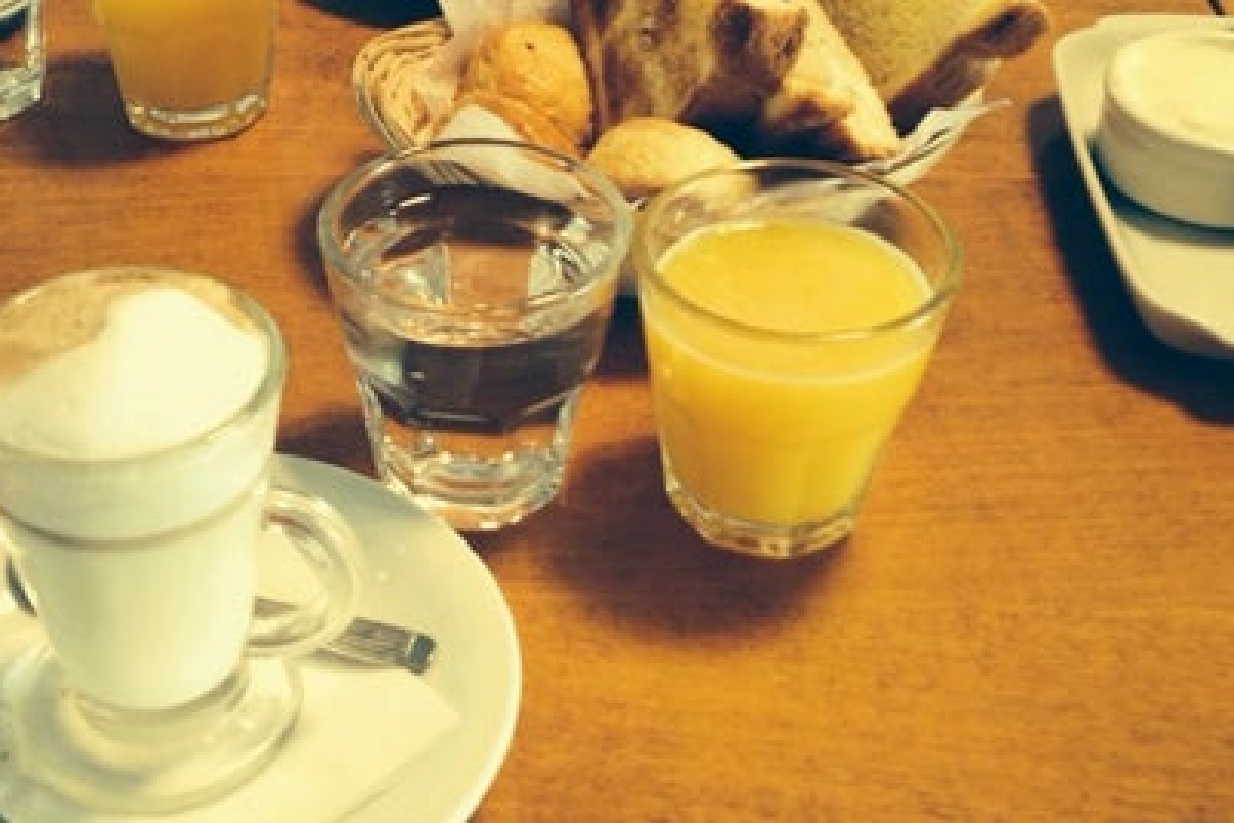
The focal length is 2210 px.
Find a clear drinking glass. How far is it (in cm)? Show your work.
Pixel: (142, 532)
Endpoints: (105, 274), (191, 803)
Size in the image = √((191 − 105)² + (803 − 274)²) = 536 px
Actual size ≈ 11.7 cm
Distance from the camera = focal length × actual size ÷ size in the image = 2210 × 11.7 ÷ 536 = 48.2 cm
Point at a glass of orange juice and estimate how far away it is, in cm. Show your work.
Pixel: (784, 342)
Endpoints: (747, 551), (818, 161)
Size in the image = √((818 − 747)² + (551 − 161)²) = 396 px
Actual size ≈ 10.4 cm
Distance from the camera = focal length × actual size ÷ size in the image = 2210 × 10.4 ÷ 396 = 58.0 cm
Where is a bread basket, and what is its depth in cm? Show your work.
Pixel: (415, 118)
Endpoints: (354, 75), (950, 142)
Size in the image = √((950 − 354)² + (142 − 75)²) = 600 px
Actual size ≈ 18.9 cm
Distance from the camera = focal length × actual size ÷ size in the image = 2210 × 18.9 ÷ 600 = 69.6 cm
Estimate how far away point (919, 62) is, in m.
0.679
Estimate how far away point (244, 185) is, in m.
0.724
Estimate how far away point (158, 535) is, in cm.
47.7
